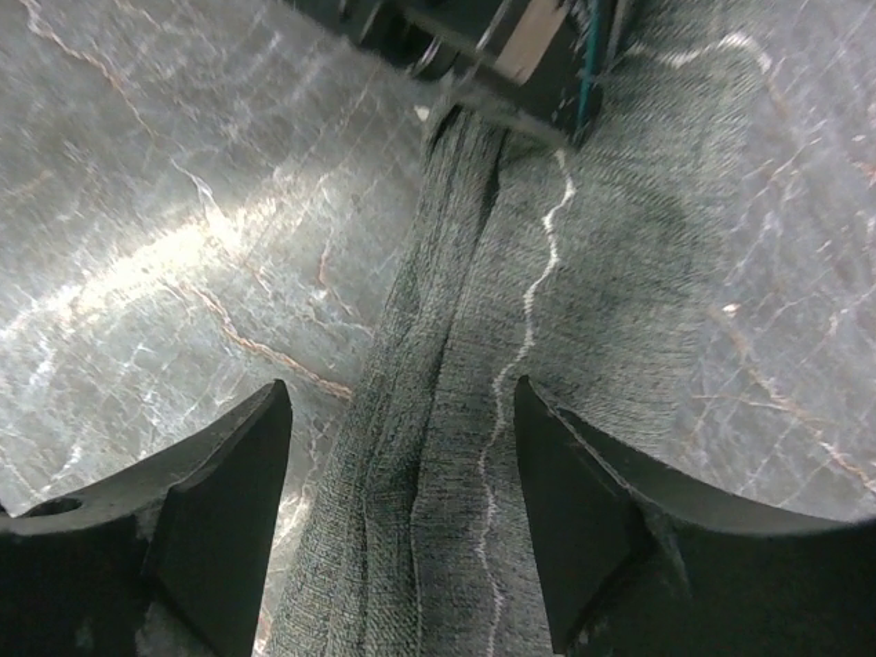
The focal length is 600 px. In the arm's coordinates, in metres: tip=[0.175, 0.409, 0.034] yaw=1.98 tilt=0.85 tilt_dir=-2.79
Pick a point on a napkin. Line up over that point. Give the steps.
Napkin: at (475, 410)
Going straight down, the gripper lands at: (398, 385)
Error right in the picture ≈ 0.022 m
Error up in the picture ≈ -0.007 m
Picture right, in the arm's axes = (cos(yaw), sin(yaw)) = (cos(1.98), sin(1.98)) = (-0.398, 0.917)
Picture up, in the arm's axes = (-sin(yaw), cos(yaw)) = (-0.917, -0.398)
Move = error right × picture right + error up × picture up = 0.022 × (-0.398, 0.917) + (-0.007) × (-0.917, -0.398) = (-0.002, 0.023) m
Target = tip + move = (0.175, 0.409) + (-0.002, 0.023) = (0.173, 0.432) m
Distance to move = √((-0.002)² + 0.023²) = 0.023 m
Lined up to begin with (within 0.02 m)? 0.023 ≥ 0.02, so no
